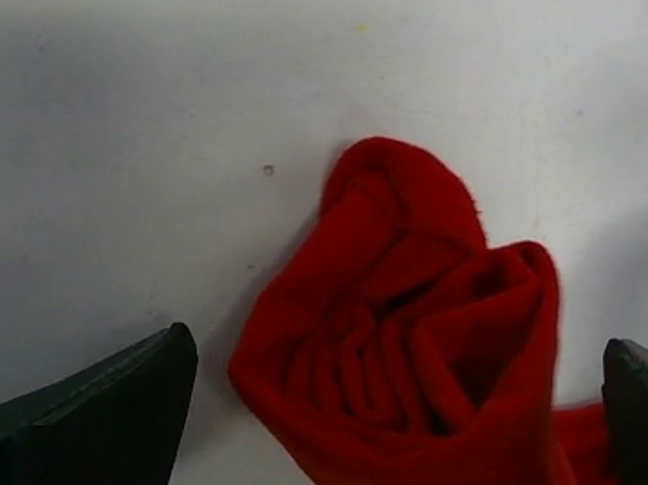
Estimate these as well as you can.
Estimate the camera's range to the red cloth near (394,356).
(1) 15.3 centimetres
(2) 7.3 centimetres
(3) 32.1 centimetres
1

